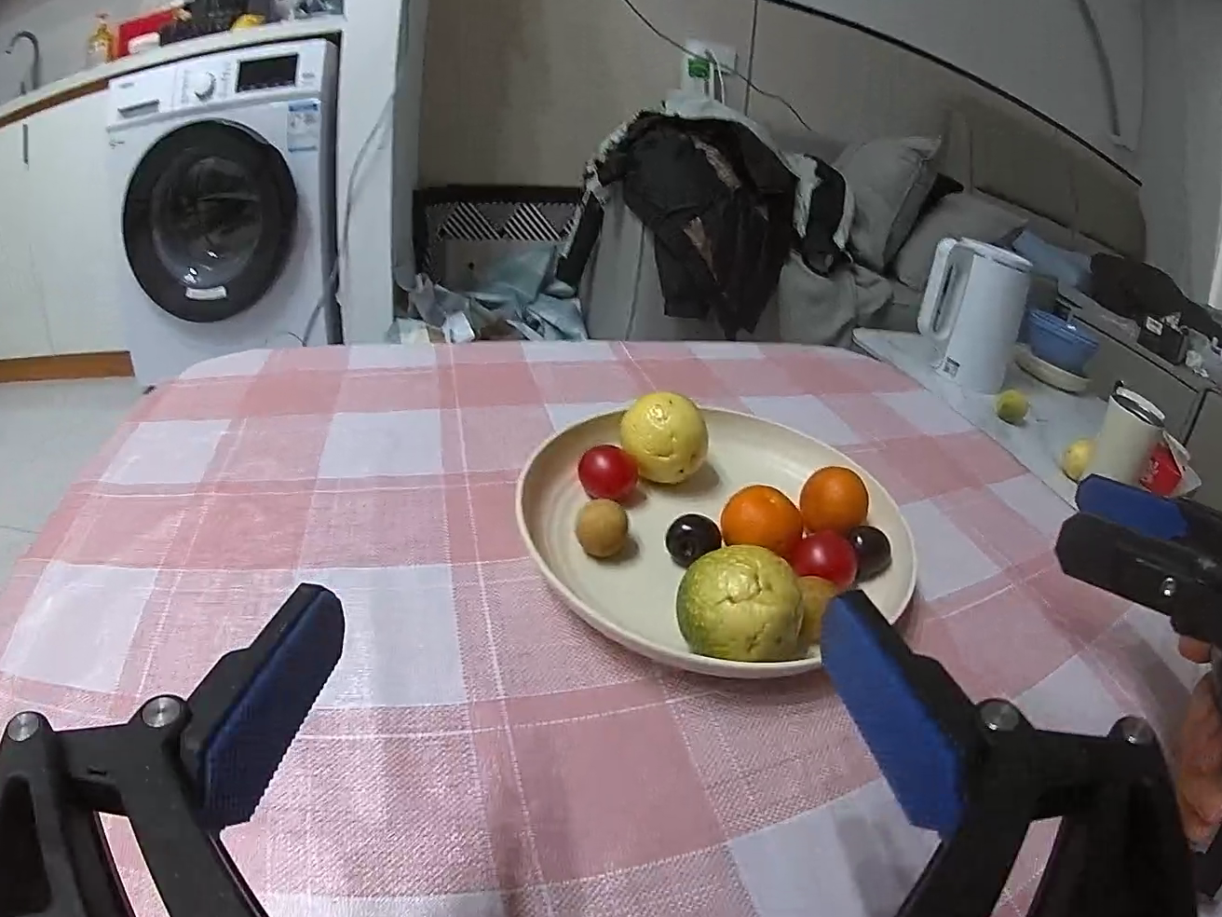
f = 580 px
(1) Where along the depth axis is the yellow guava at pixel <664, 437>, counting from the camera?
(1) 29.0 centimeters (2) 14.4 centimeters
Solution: 1
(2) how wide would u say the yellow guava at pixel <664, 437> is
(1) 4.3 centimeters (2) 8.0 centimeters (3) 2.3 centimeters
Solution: 1
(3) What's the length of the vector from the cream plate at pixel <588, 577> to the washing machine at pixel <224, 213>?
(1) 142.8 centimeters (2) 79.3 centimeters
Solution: 1
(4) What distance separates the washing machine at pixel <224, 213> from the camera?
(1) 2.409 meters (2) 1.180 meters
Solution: 2
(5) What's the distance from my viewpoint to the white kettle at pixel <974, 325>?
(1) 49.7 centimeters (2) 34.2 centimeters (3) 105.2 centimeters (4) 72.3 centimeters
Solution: 4
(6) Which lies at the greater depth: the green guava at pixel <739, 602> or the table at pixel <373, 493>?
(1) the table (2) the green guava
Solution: 1
